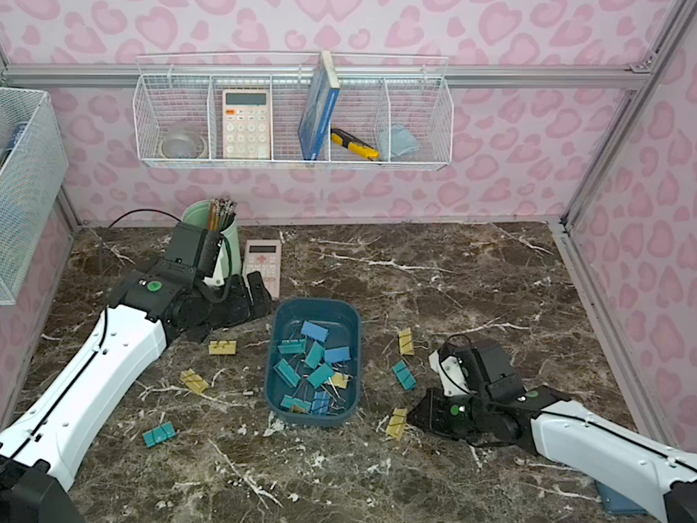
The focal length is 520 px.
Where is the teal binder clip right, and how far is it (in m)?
(408, 379), 0.959 m
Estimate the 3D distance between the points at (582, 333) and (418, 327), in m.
0.325
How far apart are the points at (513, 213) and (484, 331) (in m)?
0.377
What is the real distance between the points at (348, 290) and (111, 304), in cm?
63.6
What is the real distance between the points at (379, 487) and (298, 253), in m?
0.523
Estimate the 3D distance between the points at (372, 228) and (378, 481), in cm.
57.8
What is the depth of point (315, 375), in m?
0.947
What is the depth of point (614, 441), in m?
0.534
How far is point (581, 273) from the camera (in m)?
1.161
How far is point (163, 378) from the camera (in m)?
0.977
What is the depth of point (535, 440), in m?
0.621
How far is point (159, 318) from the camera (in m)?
0.542
